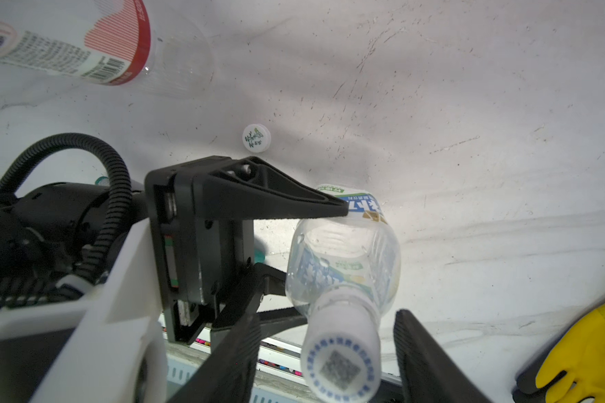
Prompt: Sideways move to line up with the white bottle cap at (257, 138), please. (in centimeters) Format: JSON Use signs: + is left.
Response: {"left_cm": 7.9}

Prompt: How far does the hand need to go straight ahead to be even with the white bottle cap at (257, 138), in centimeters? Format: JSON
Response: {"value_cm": 19.4}

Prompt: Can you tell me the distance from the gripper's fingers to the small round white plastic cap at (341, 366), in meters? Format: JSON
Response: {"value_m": 0.016}

